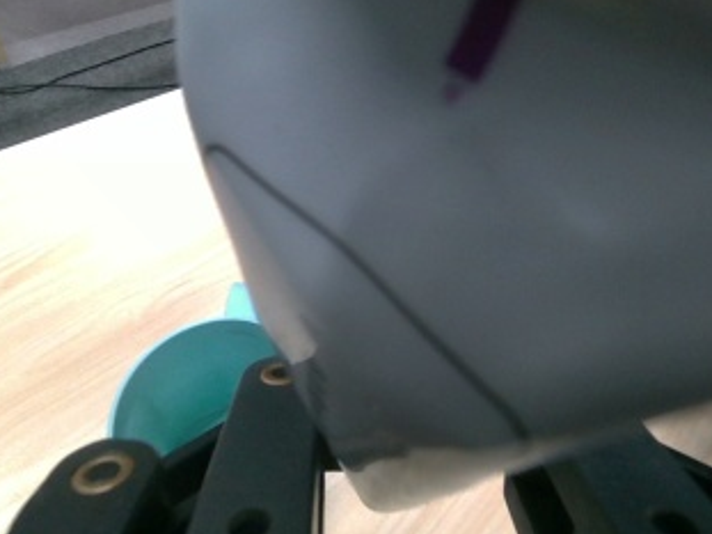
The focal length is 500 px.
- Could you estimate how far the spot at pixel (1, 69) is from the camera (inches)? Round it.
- Roughly 50 inches from the viewpoint.
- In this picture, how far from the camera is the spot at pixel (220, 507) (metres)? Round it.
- Looks like 0.06 metres.
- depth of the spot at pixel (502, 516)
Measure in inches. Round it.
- 11 inches or so.
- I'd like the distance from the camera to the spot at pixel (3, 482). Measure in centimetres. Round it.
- Somewhere near 25 centimetres.
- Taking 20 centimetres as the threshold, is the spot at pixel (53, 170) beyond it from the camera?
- yes
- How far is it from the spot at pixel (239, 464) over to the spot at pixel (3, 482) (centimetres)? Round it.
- My estimate is 26 centimetres.
